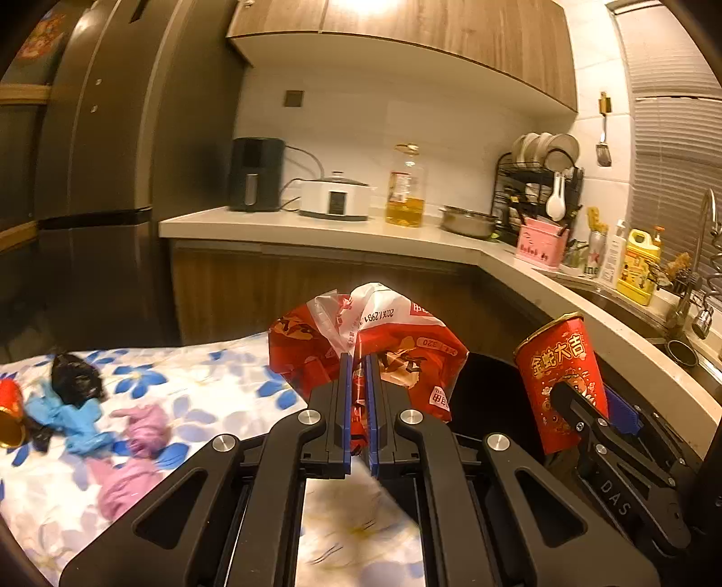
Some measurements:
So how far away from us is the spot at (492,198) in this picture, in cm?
approx. 126.5 centimeters

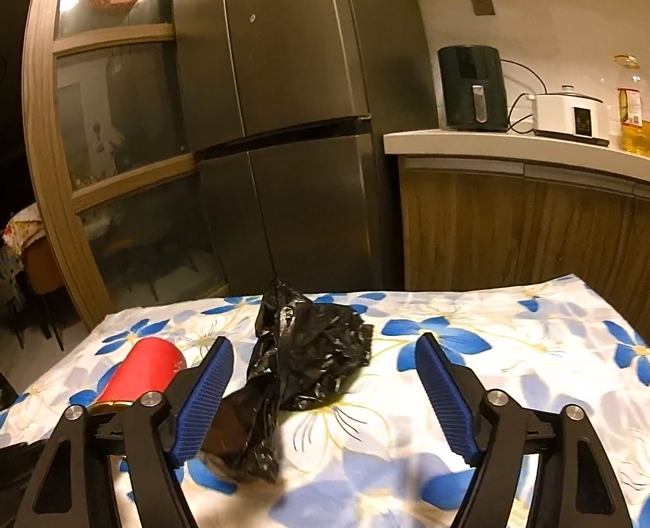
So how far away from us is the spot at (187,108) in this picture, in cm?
approx. 87.9 centimeters

